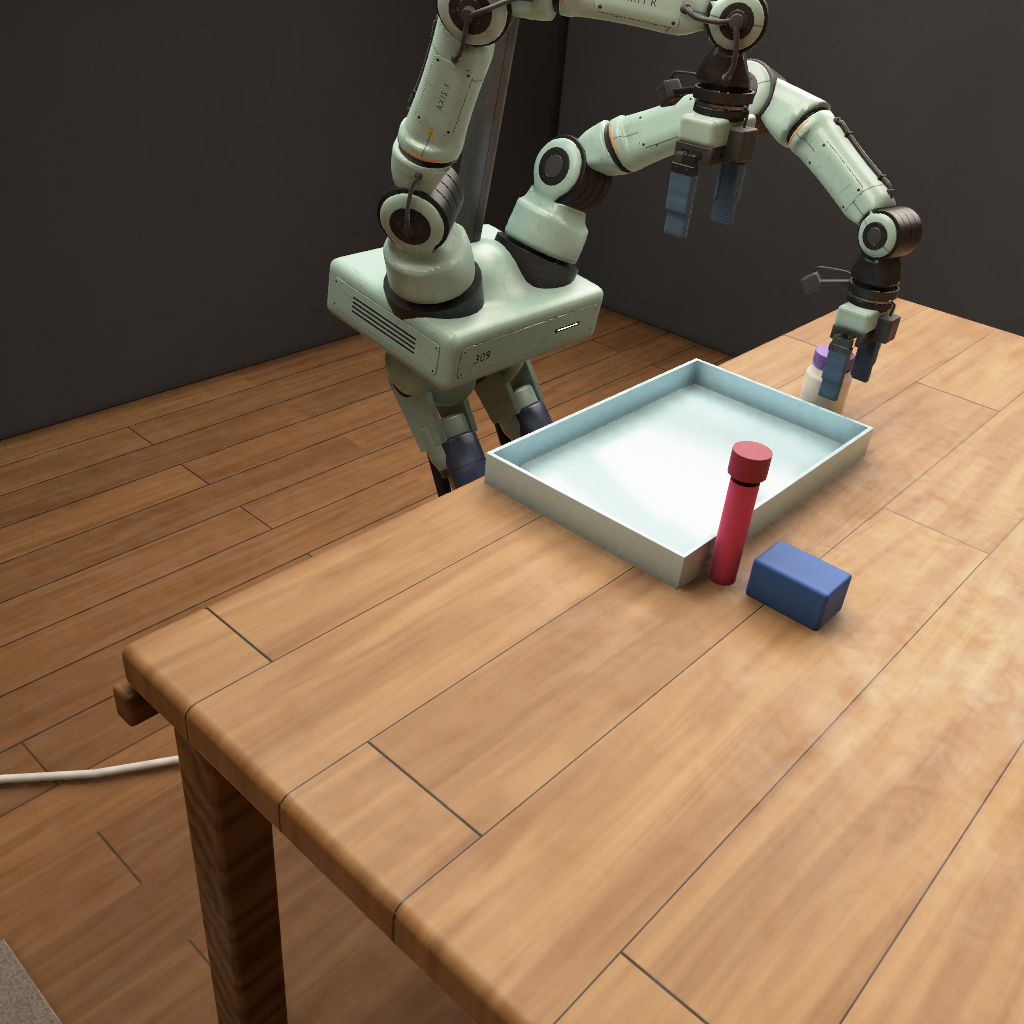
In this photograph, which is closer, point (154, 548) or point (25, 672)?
point (25, 672)

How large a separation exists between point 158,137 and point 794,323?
2130 mm

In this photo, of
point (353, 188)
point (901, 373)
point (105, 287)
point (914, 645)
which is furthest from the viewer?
point (353, 188)

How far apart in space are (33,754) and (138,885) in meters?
0.377

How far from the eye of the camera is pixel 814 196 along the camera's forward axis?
124.86 inches

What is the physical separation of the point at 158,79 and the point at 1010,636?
2489 mm

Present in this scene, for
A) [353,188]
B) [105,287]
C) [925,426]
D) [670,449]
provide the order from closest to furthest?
[670,449]
[925,426]
[105,287]
[353,188]

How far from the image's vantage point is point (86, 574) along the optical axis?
7.233 feet

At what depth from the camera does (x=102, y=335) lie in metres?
2.756

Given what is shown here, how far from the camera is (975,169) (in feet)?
9.243

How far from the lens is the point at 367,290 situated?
1524 millimetres

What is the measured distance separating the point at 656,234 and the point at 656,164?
0.250 meters

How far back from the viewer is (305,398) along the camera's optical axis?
303.6 centimetres

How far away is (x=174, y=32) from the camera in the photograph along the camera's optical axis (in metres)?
2.548

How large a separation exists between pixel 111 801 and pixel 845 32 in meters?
2.891

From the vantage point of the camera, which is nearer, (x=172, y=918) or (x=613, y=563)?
(x=613, y=563)

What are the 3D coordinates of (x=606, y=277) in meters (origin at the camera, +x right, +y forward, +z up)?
(0.380, 3.866, 0.943)

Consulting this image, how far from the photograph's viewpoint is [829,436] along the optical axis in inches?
55.24

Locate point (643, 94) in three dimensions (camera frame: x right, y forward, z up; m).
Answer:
(0.474, 3.465, 1.505)

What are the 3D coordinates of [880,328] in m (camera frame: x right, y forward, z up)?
(0.522, 1.363, 0.260)

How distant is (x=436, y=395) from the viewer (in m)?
1.625

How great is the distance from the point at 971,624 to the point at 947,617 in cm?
2.5
